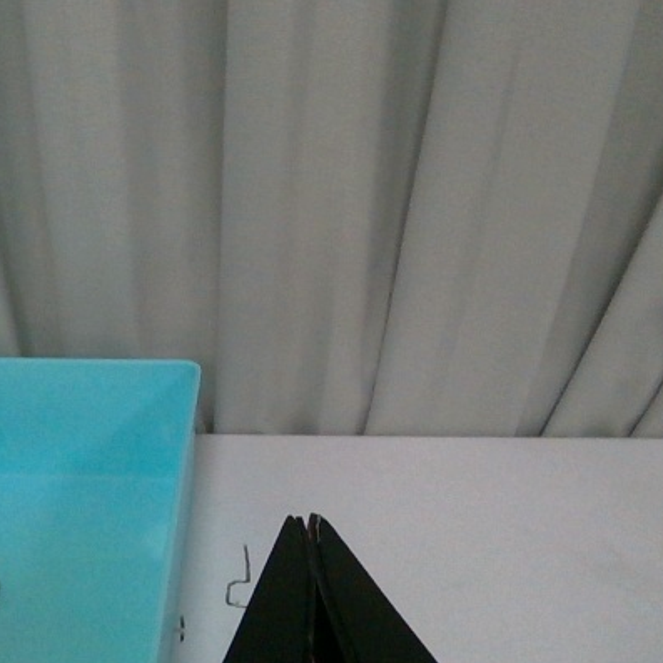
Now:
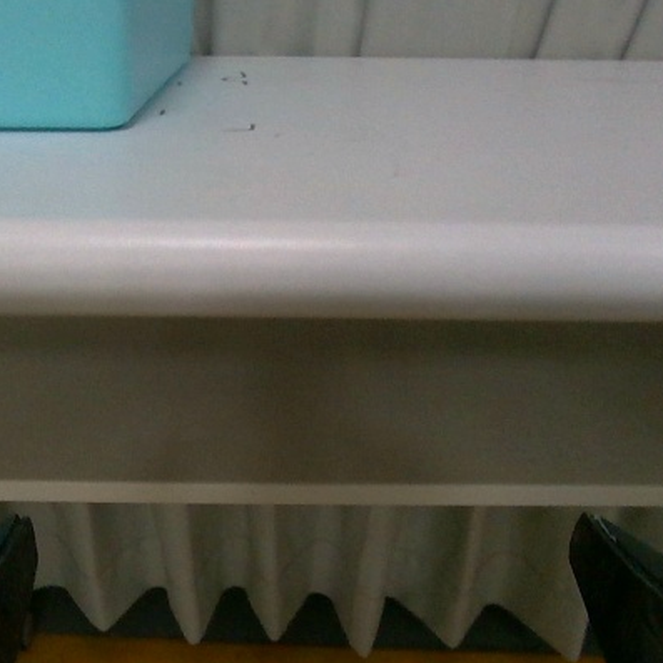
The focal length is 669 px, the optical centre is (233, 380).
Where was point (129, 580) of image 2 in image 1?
hidden
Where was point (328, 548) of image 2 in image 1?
hidden
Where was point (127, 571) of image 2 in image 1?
hidden
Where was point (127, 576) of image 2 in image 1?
hidden
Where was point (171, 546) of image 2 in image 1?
hidden
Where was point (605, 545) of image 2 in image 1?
on the gripper
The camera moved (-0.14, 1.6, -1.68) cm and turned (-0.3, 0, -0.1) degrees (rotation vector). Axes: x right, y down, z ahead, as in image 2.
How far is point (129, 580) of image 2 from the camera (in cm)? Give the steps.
Same point in image 1: hidden, so can't triangulate
Depth ≈ 87.6 cm
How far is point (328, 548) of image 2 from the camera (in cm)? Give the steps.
Same point in image 1: hidden, so can't triangulate
Depth ≈ 85.1 cm
